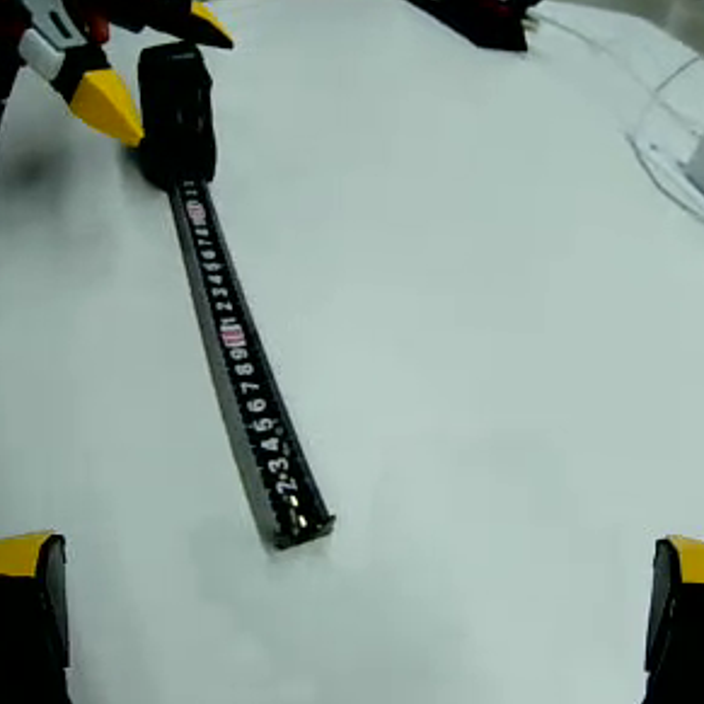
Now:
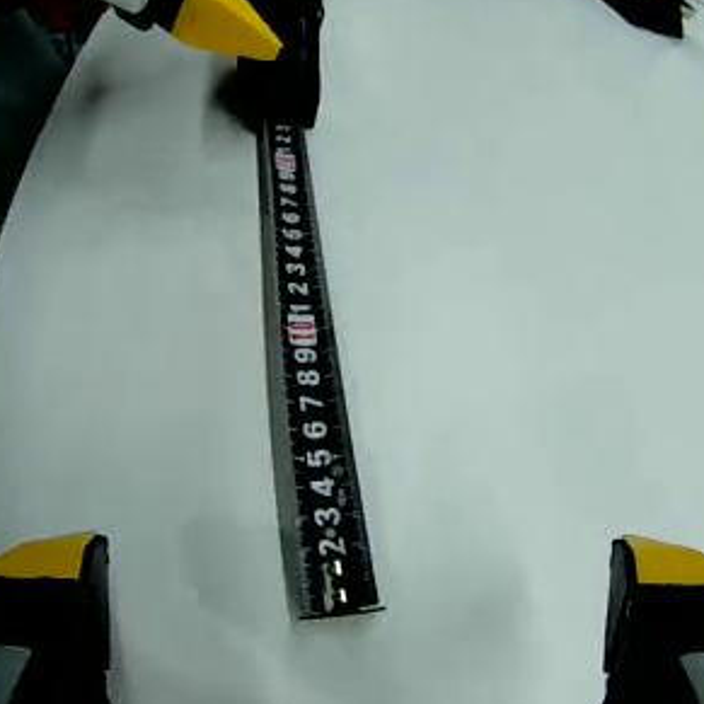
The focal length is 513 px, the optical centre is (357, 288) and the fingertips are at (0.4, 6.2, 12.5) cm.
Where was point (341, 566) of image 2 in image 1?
[296, 499]
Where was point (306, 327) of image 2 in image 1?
[235, 334]
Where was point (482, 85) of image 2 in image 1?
[351, 124]
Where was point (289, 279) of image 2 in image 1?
[215, 300]
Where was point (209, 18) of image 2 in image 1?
[96, 105]
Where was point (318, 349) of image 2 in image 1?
[248, 348]
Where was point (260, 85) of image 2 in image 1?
[165, 147]
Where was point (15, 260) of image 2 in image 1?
out of view
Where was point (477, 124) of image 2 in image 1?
[351, 157]
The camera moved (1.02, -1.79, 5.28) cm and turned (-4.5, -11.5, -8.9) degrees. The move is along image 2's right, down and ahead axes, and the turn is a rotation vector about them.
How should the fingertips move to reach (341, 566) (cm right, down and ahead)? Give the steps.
Match in image 1: (296, 499)
Lens distortion: too large to triangulate
Depth ~ 13.9 cm
Right of the camera ~ -0.5 cm
Down from the camera ~ 8.4 cm
Offset = (right, down, depth) - fingertips = (-0.5, 8.4, 13.9) - (0.4, 6.2, 12.5) = (-0.9, 2.2, 1.4) cm
If I closed now, would that point be between the fingertips? no
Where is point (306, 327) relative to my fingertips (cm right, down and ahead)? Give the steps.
Match in image 1: (235, 334)
Lens distortion: small
Corrected for the turn = (235, 334) rotated by (4.5, 11.5, 8.9) degrees = (338, 282)
Shift in y = 282 - 327 = -45 px
Pixels from centre = 282 - 288 = -6 px
Depth = (focal length * move down - pixels from centre * move ahead) / shift = (513 * (-1.79) - (-6) * 5.28) / (-45) = (-918.27 - (-31.68)) / (-45) = -886.59 / (-45) = 19.7 cm
Right of the camera = (x - centre x) * depth / focal length = (306 - 357) * 19.7 / 513 = -2.0 cm
Down from the camera = (y - centre y) * depth / focal length = (327 - 288) * 19.7 / 513 = 1.5 cm
Offset = (right, down, depth) - fingertips = (-2.0, 1.5, 19.7) - (0.4, 6.2, 12.5) = (-2.4, -4.7, 7.2) cm
If I closed now, would that point be between the fingertips? no
